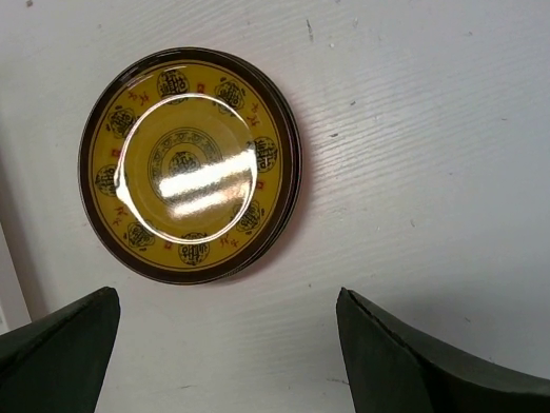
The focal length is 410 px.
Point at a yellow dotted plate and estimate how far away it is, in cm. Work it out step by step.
Position in the image: (192, 141)
Edges: (190, 48), (190, 282)
Size in the image = 282 - 48 = 234 px
Physical size ≈ 15.1 cm
Depth = focal length * physical size / size in the image = 410 * 15.1 / 234 = 26.5 cm
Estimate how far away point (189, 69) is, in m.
0.27
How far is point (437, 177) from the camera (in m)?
0.25
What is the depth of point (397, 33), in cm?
24.7
